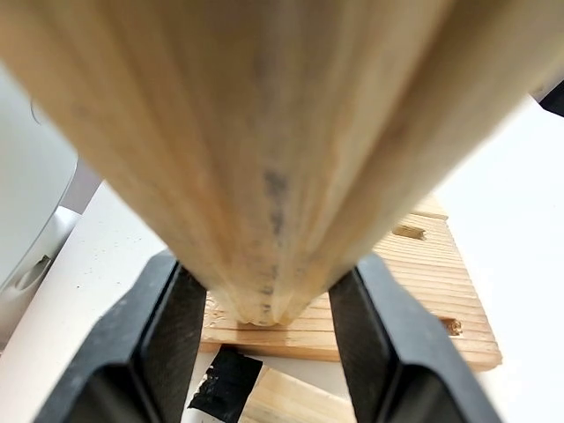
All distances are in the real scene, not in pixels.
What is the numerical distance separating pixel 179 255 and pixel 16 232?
133mm

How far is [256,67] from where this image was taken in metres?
0.032

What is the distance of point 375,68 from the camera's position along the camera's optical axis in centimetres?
3.3

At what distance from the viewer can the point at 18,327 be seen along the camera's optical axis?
159 millimetres

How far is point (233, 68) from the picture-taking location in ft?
0.105

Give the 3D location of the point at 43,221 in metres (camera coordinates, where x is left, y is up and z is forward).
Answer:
(0.134, 0.003, 0.154)

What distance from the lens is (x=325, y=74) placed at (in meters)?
0.033

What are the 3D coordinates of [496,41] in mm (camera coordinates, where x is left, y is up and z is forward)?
(-26, 22, 31)

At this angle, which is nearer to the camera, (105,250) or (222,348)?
(222,348)

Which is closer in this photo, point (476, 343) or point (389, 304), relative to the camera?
point (389, 304)

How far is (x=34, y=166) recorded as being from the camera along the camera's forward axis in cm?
14.2

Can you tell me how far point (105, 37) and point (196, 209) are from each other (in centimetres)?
2.9

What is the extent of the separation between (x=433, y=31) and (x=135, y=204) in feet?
0.171

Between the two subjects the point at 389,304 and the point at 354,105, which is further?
the point at 389,304

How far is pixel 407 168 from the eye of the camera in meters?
0.044

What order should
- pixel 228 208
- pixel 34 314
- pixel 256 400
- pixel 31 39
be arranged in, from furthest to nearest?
pixel 34 314 → pixel 256 400 → pixel 228 208 → pixel 31 39

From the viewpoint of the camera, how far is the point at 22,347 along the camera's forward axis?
0.154 meters

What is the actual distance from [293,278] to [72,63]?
5.9 cm

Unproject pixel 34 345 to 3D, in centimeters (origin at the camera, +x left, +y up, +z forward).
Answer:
(14.3, -7.0, 15.6)

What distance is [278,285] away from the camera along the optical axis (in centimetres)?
7.4

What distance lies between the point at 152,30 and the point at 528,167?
510 mm

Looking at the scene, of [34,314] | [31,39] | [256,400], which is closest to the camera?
[31,39]

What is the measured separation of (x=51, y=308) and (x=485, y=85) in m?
0.227
